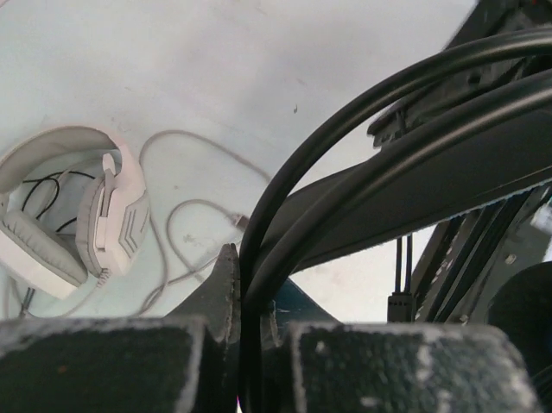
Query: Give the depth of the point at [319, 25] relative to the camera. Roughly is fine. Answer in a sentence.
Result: Relative to the camera, the point at [319, 25] sits at a depth of 23 inches.
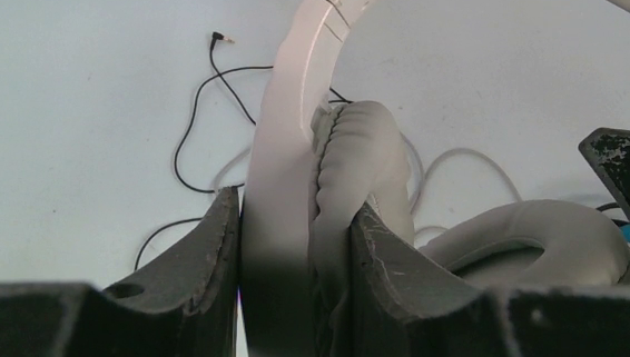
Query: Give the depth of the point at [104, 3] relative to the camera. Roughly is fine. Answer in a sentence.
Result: Relative to the camera, the point at [104, 3] sits at a depth of 23 inches.
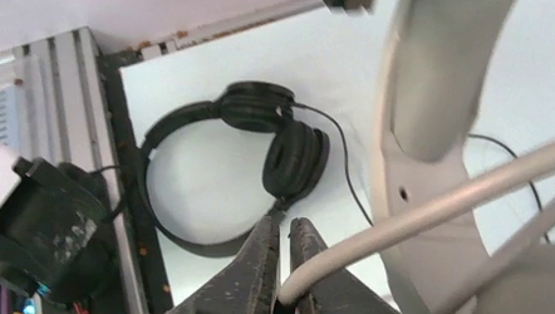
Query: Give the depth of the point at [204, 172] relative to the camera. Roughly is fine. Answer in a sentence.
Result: Relative to the camera, the point at [204, 172] sits at a depth of 20 inches.
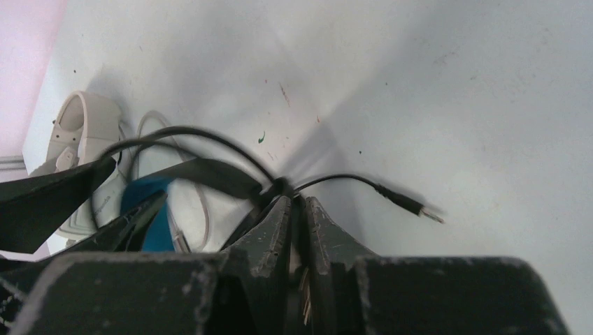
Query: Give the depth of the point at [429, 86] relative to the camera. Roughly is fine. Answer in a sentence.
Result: Relative to the camera, the point at [429, 86] sits at a depth of 7 inches.
